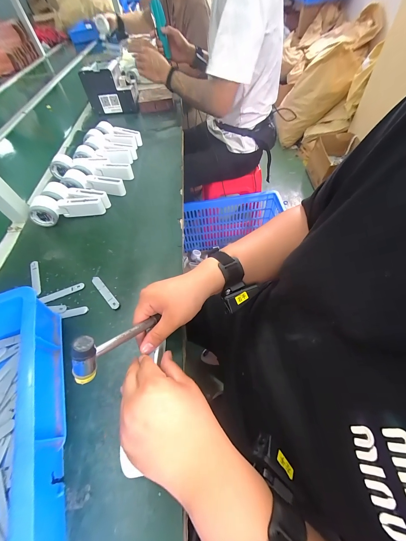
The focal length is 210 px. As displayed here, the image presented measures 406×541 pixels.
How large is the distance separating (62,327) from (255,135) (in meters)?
0.987

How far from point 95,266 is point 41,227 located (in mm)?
214

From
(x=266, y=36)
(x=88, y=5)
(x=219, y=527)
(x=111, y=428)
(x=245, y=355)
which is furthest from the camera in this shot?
(x=88, y=5)

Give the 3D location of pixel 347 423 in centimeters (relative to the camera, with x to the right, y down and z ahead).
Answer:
(12.8, 13.5, 18.7)

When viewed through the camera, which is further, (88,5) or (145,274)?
(88,5)

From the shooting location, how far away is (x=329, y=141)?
1592 millimetres

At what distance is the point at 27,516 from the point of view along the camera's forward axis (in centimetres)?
19.1

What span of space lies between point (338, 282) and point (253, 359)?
0.200 meters

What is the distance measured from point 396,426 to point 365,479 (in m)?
0.049

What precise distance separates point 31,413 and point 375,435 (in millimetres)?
333

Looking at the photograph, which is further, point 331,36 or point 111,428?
point 331,36

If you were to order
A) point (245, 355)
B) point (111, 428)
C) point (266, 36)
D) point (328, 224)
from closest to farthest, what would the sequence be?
point (328, 224) → point (111, 428) → point (245, 355) → point (266, 36)

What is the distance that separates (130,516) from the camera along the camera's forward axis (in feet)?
0.814

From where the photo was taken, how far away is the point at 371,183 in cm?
21.2

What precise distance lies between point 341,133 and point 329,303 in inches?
75.88

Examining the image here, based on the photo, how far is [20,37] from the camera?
1.427 metres

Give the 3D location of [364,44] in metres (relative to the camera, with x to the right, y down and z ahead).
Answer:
(1.252, -1.757, 1.653)

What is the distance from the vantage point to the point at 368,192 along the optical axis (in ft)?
0.695

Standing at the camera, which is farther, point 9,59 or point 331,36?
point 331,36

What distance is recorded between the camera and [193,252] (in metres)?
1.309

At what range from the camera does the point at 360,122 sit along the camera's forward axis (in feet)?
4.560

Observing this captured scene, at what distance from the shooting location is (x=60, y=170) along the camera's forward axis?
1.997ft

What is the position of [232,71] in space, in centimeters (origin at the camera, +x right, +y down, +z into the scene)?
(10.8, -73.9, 79.1)
